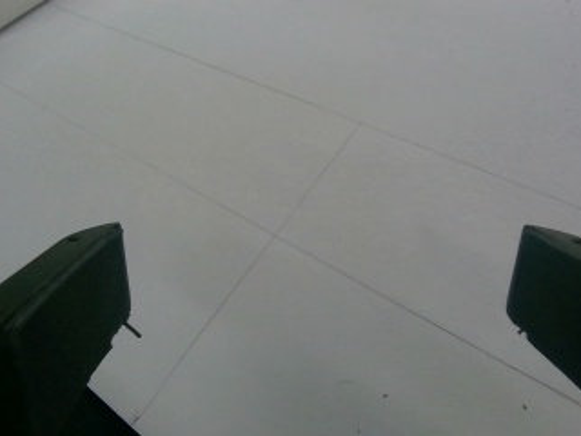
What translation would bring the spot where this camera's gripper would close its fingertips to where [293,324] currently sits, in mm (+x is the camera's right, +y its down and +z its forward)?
(-5, 44, 74)

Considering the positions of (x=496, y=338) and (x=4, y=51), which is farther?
(x=4, y=51)

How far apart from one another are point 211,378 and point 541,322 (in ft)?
0.45

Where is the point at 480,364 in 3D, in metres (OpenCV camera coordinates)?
(0.081, 0.063, 0.170)

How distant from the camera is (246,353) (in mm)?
181

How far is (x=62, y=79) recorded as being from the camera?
0.975 ft

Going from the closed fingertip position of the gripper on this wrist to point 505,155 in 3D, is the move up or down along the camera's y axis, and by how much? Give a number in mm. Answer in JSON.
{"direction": "up", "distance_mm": 42}

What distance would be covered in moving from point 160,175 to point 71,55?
0.528 feet

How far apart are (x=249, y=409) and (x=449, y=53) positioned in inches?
10.01

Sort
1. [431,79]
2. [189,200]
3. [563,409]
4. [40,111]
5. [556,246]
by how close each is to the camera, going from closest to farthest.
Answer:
[556,246] < [563,409] < [189,200] < [431,79] < [40,111]

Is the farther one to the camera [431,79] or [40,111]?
[40,111]

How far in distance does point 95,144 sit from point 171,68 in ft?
0.27

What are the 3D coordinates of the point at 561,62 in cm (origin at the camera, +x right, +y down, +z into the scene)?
(17.5, -10.0, 25.8)

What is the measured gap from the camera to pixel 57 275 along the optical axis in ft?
0.22

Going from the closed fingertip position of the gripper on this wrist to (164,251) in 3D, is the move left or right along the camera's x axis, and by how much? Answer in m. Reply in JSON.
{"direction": "left", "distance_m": 0.075}

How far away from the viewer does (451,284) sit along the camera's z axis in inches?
7.44

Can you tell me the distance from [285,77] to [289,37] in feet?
0.15

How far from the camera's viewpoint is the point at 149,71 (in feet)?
0.96

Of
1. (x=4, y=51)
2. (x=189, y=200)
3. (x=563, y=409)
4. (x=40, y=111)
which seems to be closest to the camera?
(x=563, y=409)

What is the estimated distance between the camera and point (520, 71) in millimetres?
257

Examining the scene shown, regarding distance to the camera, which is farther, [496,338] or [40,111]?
[40,111]

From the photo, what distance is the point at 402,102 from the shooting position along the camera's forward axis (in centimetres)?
25.2

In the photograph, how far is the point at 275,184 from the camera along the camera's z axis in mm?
228

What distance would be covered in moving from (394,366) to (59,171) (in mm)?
229

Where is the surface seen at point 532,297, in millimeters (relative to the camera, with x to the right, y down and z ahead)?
(54, 18, 89)

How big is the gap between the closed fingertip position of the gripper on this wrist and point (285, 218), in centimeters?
10.4

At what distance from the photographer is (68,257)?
7.4 centimetres
